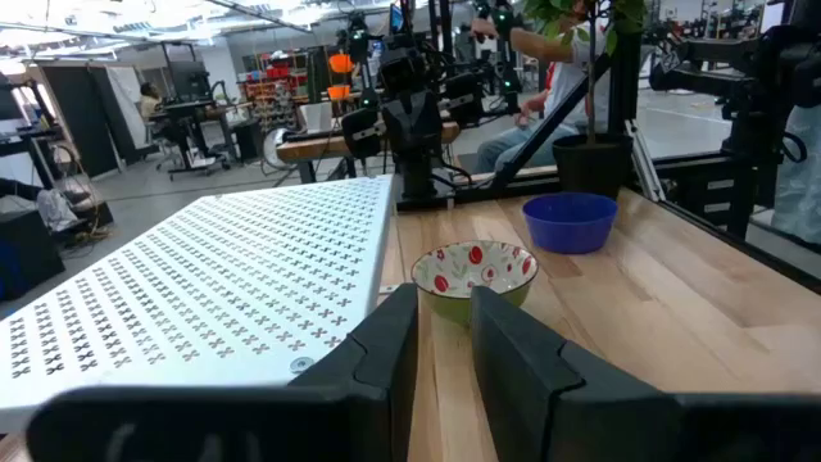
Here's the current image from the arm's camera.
If an object at the centre and the blue bowl at (x=557, y=232) were listed from right to left, would the blue bowl at (x=557, y=232) be listed before or after the centre object?
Before

Which way must the camera pan, right or left, for the blue bowl at (x=557, y=232) to arrive at the middle of the frame?
Right

